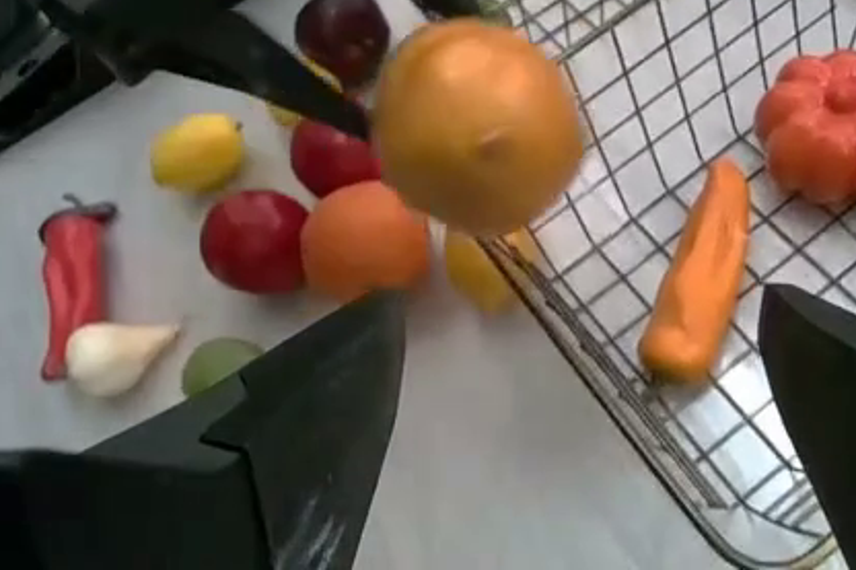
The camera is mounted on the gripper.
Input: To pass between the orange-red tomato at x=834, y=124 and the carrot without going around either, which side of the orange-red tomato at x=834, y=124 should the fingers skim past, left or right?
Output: left
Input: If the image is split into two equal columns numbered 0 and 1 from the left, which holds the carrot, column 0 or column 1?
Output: column 1
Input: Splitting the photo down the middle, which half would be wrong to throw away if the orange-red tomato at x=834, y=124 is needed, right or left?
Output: right
